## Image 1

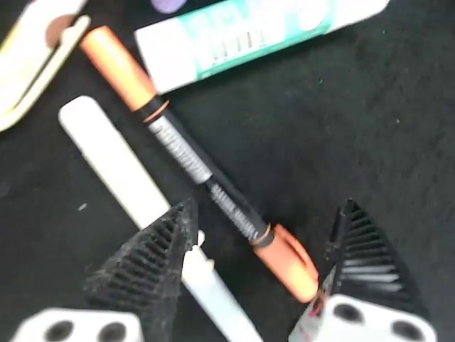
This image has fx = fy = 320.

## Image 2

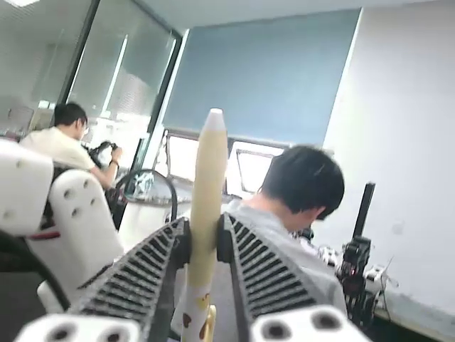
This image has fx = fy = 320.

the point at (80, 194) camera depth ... 16.4 centimeters
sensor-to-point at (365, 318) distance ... 99.7 centimeters
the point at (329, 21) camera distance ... 188.4 centimeters
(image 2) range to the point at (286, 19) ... 207.0 centimeters
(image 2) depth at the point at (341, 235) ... 155.1 centimeters
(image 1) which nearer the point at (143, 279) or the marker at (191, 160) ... the point at (143, 279)
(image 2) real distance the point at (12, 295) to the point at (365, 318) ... 95.0 centimeters
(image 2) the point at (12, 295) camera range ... 52.5 centimeters
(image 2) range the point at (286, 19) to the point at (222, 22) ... 55.2 centimeters
